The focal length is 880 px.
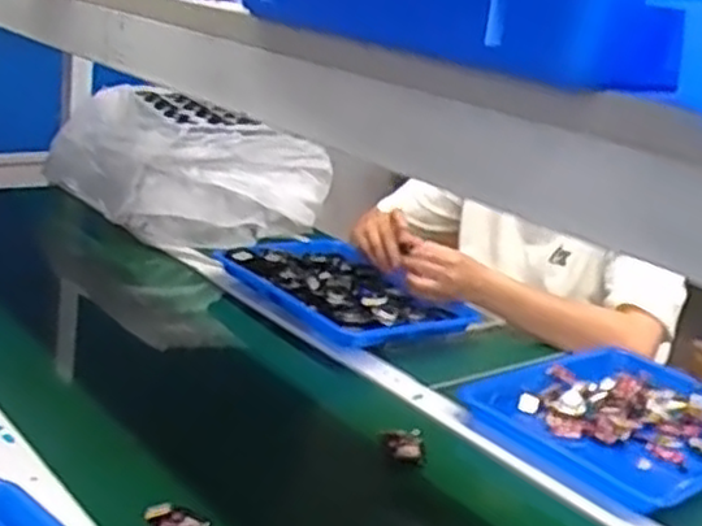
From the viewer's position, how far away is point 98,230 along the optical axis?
5.097ft

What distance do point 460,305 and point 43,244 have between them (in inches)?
26.09

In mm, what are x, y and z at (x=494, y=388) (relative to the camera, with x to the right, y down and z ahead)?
(161, 142, 1004)

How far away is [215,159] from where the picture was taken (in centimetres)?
132.2

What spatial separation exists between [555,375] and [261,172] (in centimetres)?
56.1

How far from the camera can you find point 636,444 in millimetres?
927

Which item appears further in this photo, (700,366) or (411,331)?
(700,366)

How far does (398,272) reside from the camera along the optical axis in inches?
47.14

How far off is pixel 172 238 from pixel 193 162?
0.130 metres

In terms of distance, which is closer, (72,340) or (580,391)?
(580,391)

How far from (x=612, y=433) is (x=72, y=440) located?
0.928 metres

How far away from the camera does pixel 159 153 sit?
1.275 m

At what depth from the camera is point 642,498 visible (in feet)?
2.746

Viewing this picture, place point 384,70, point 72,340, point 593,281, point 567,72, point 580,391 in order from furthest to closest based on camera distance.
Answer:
point 72,340
point 593,281
point 580,391
point 384,70
point 567,72

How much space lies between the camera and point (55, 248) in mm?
1369

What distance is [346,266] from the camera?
1230 mm

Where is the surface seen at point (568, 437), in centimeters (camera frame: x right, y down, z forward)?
(22.5, 18.0, 92.8)

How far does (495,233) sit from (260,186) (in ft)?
1.216

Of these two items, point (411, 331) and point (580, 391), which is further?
point (411, 331)

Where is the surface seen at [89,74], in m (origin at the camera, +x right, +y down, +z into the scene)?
(-0.438, -0.315, 1.444)

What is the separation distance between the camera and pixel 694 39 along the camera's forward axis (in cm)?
28.7

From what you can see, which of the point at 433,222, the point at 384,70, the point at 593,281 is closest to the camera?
the point at 384,70

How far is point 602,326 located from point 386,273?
0.284 metres
